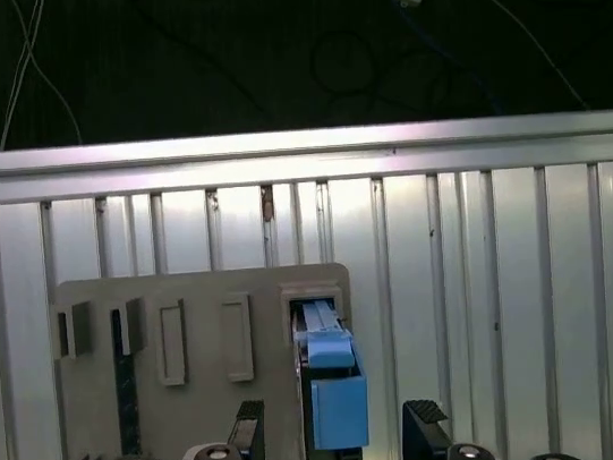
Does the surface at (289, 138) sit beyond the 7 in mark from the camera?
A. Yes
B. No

A

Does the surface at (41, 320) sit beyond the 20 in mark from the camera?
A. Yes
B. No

B

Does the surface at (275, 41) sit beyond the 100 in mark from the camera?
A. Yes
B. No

B

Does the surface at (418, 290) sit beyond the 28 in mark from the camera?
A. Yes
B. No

B

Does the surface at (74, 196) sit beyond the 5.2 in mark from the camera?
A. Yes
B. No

A

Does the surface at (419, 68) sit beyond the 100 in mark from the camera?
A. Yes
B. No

B

